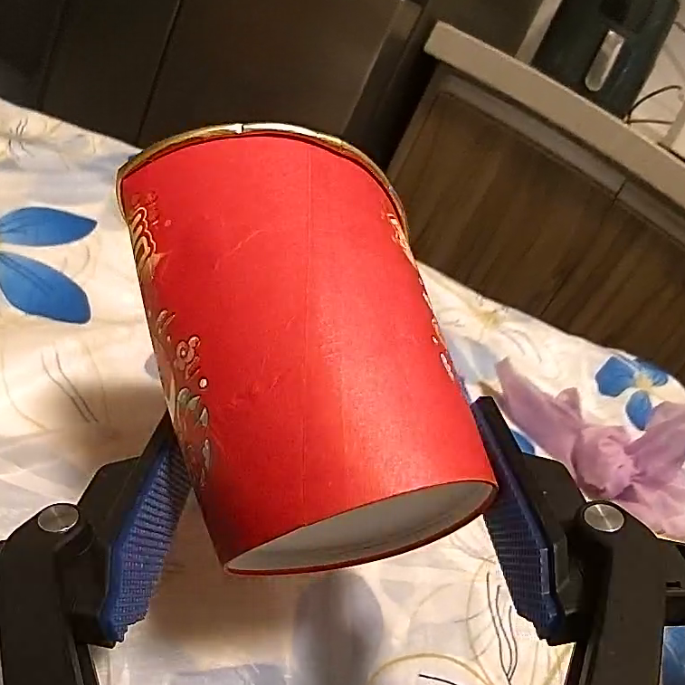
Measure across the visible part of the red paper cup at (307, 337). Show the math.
Actual size ≈ 5.1 cm
Edges: (163, 386), (426, 297)
Size in the image = sqrt((426 - 163)^2 + (386 - 297)^2) = 278 px
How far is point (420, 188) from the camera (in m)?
0.819
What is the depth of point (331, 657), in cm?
12.0
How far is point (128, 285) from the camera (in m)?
0.216
